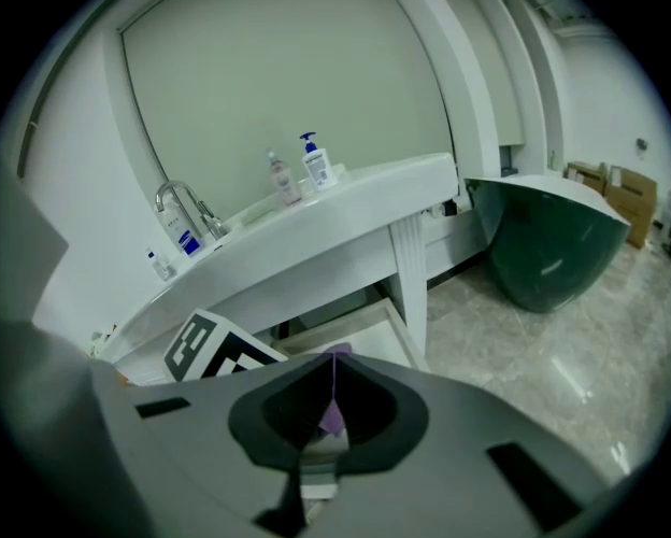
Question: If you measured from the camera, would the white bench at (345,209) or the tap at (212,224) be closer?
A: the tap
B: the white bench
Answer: B

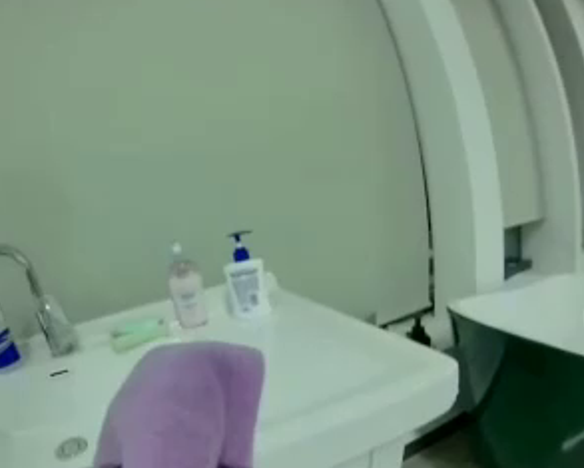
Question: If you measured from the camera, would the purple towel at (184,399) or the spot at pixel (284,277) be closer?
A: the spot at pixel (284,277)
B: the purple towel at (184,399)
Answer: B

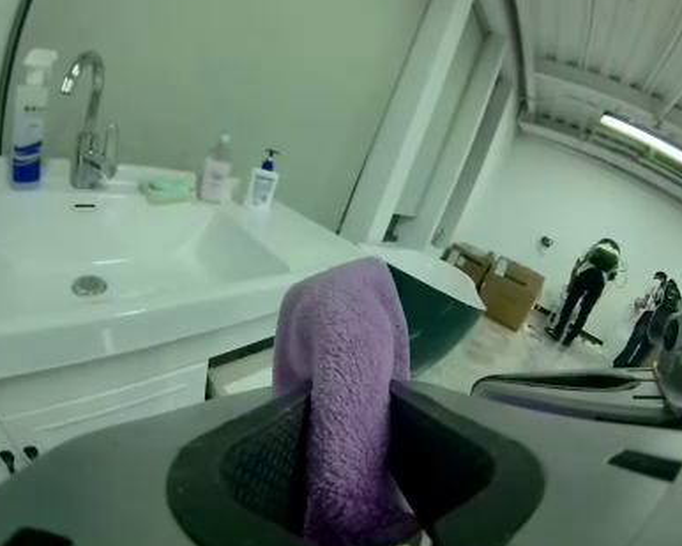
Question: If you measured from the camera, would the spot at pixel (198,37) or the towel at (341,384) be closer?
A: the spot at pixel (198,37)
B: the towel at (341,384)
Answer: B

